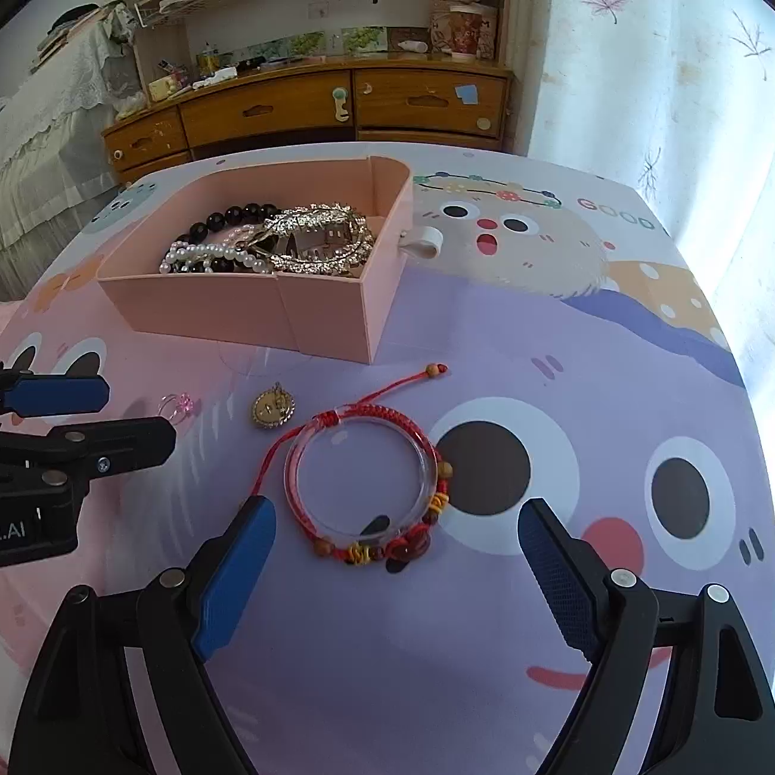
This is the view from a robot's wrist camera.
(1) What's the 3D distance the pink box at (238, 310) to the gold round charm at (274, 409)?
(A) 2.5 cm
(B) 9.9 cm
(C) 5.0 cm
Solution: C
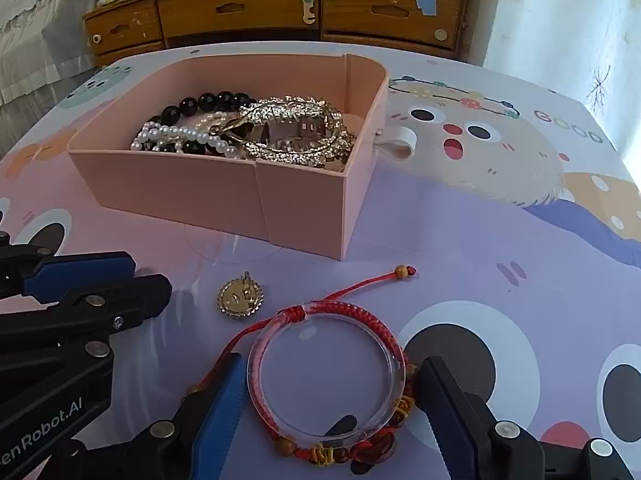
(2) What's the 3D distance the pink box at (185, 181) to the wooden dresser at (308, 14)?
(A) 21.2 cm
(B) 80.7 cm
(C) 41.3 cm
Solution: B
